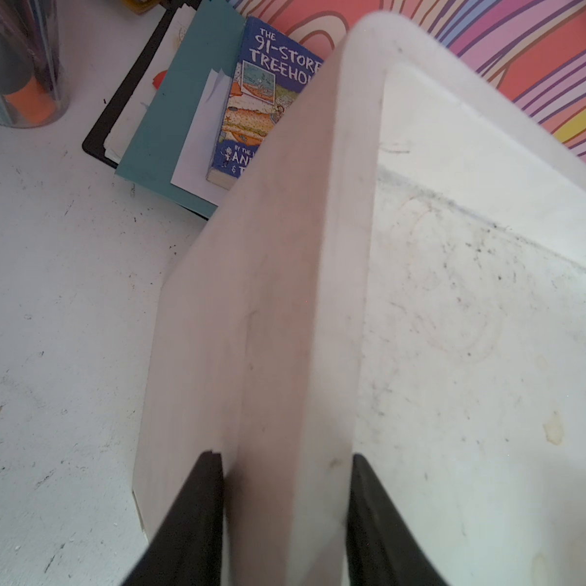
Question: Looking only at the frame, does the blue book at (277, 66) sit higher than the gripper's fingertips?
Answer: Yes.

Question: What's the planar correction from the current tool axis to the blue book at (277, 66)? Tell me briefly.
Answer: Move 18 mm to the left and 130 mm up.

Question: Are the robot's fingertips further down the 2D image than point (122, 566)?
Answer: No.

